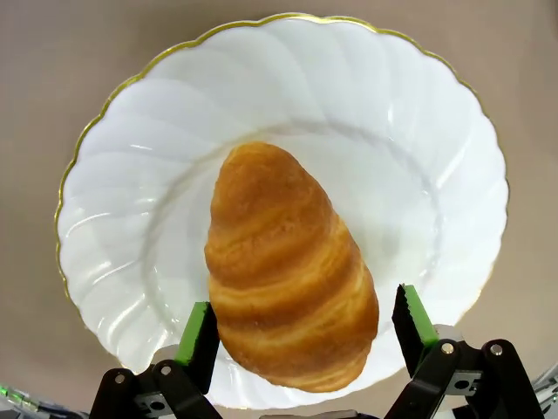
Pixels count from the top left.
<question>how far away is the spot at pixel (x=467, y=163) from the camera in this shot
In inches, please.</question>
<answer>4.8</answer>
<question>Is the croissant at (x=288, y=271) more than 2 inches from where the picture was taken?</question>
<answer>Yes</answer>
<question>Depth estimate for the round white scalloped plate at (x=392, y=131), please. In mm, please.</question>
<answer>112</answer>
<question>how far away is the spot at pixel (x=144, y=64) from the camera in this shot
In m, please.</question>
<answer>0.096</answer>
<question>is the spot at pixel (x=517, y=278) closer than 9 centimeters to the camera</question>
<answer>No</answer>
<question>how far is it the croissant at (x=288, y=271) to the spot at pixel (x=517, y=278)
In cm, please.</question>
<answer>20.5</answer>
